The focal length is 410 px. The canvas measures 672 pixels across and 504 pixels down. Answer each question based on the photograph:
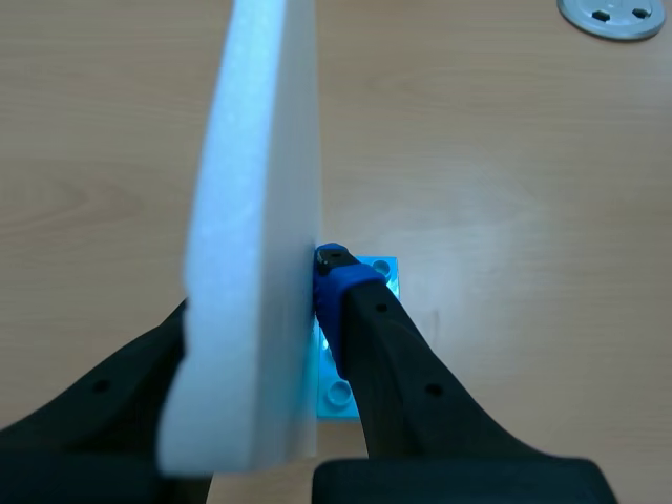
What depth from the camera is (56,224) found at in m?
0.223

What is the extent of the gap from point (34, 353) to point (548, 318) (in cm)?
24.8

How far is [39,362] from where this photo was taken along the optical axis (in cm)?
18.9

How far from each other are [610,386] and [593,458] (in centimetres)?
3.4

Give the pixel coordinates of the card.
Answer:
(257, 209)

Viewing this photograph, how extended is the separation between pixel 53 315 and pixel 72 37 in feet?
0.714

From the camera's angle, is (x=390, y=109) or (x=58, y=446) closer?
(x=58, y=446)

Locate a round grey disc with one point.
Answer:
[618,16]

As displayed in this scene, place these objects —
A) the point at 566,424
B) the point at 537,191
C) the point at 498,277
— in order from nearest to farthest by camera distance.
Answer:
1. the point at 566,424
2. the point at 498,277
3. the point at 537,191

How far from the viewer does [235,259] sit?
0.061 meters

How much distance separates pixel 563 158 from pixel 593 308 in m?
0.097

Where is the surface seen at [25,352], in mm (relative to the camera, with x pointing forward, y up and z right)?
(191, -48, -149)

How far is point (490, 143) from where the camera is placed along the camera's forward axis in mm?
255

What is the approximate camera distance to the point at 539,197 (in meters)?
0.237

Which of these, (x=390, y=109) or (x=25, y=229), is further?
(x=390, y=109)

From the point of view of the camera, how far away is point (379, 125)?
26.1 centimetres

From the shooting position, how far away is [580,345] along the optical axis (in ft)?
0.643

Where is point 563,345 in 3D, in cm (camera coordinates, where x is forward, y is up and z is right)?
(19.6, -4.6, 10.6)

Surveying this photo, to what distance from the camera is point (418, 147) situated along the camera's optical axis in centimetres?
25.3

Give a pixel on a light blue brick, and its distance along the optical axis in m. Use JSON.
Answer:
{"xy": [337, 397], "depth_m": 0.146}
